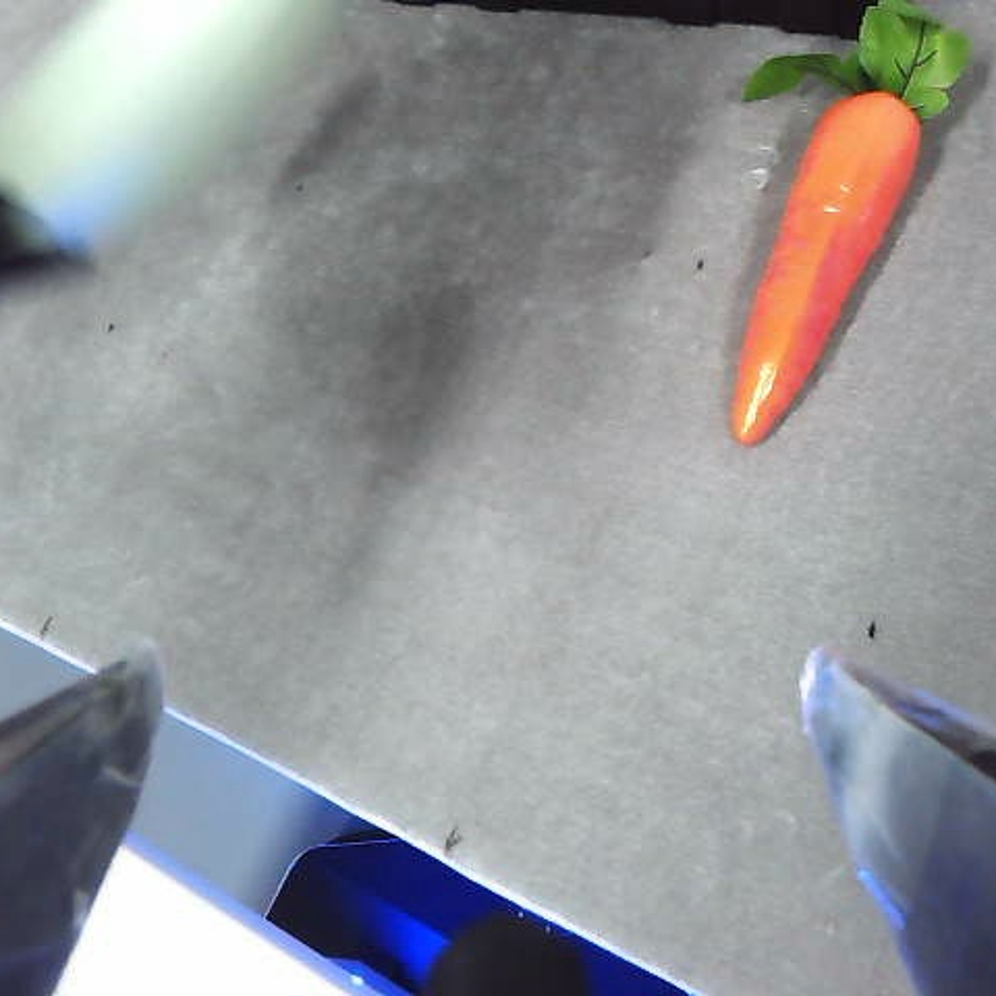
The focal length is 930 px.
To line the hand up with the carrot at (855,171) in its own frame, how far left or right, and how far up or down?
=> right 133 millimetres, then up 59 millimetres
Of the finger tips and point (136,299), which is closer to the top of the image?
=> point (136,299)
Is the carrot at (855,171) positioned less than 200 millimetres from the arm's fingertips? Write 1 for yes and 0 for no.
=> 0
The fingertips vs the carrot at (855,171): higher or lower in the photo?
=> lower
